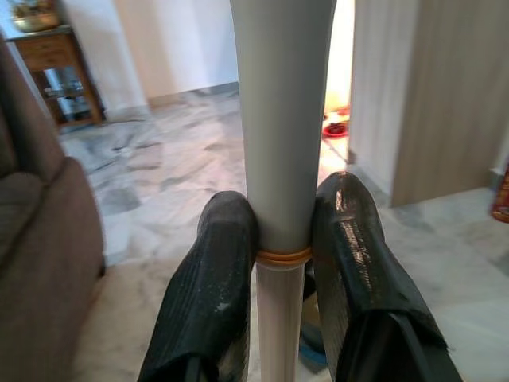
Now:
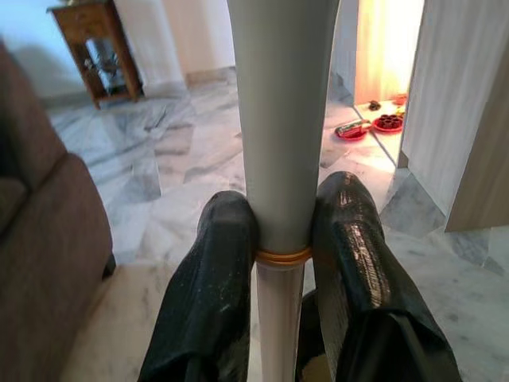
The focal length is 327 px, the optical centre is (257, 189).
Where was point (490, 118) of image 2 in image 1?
[409, 111]
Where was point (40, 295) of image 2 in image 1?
[53, 282]
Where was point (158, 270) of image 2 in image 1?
[149, 265]
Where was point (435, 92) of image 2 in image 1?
[369, 97]
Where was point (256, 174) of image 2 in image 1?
on the gripper
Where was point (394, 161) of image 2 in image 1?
[344, 158]
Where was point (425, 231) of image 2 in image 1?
hidden
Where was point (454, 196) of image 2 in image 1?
[392, 176]
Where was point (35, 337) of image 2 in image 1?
[51, 320]
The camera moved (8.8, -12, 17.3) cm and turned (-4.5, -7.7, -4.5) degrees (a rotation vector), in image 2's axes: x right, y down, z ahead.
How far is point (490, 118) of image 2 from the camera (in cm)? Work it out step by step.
In image 1: (409, 111)
Lens distortion: small
Without the rotation = (409, 111) rotated by (4.5, 7.7, 4.5) degrees = (478, 91)
Shift in y = 91 − 118 = -27 px
Pixels from centre = 91 − 189 = -98 px
Depth = (focal length × move down − pixels from centre × move ahead) / shift = (327 × (-12) − (-98) × 17.3) / (-27) = (-3924 − (-1695.4)) / (-27) = -2228.6 / (-27) = 82.5 cm
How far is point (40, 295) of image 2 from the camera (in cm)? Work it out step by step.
In image 1: (53, 282)
Lens distortion: small
Without the rotation = (53, 282) rotated by (4.5, 7.7, 4.5) degrees = (107, 236)
Shift in x = 107 − 40 = 67 px
Pixels from centre = 107 − 257 = -150 px
Depth = (focal length × move right − pixels from centre × move ahead) / shift = (327 × 8.8 − (-150) × 17.3) / 67 = (2877.6 − (-2595)) / 67 = 5472.6 / 67 = 81.7 cm
